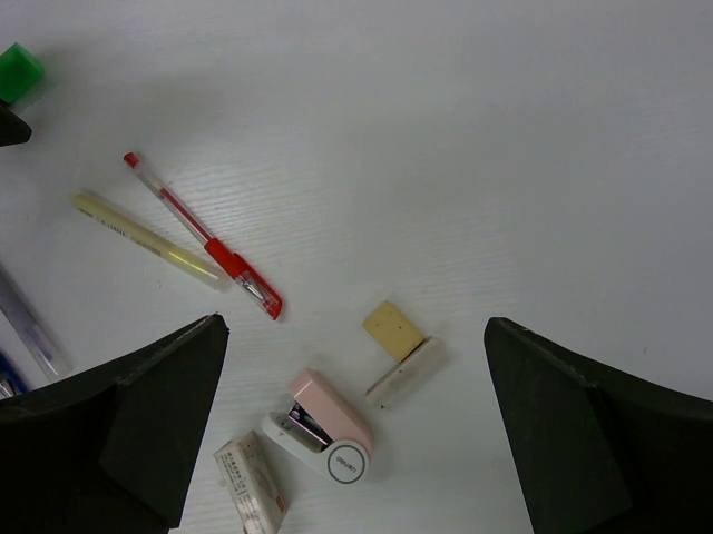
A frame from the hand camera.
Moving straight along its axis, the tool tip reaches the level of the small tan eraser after 62 mm.
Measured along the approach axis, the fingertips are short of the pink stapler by 8 mm.
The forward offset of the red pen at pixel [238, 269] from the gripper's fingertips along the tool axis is 94 mm.
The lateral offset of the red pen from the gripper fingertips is 71 mm left.
